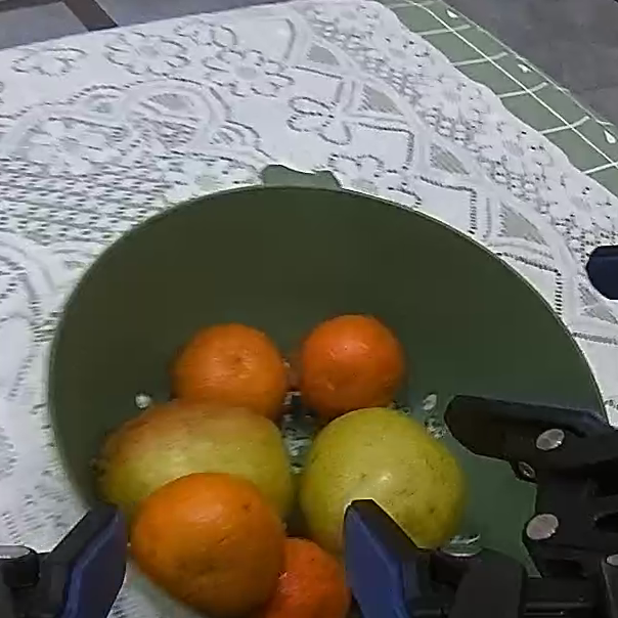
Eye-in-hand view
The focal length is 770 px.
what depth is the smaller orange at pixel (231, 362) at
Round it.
31 cm
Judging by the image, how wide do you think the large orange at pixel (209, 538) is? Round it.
5 cm
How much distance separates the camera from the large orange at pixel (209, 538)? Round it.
21 cm
